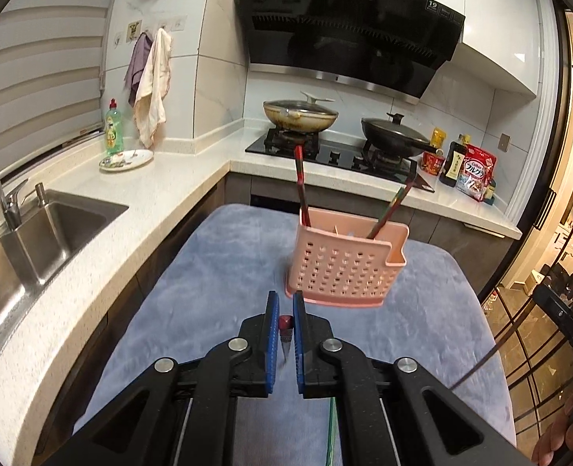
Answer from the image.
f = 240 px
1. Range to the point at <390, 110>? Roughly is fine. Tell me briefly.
Roughly 1095 mm from the viewpoint.
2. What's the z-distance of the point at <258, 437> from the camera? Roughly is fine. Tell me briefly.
Roughly 210 mm from the viewpoint.
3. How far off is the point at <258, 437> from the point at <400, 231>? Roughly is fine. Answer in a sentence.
My estimate is 374 mm.
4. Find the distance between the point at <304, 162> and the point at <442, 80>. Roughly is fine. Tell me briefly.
Somewhere around 998 mm.
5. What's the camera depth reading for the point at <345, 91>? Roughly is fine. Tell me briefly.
Around 1085 mm.
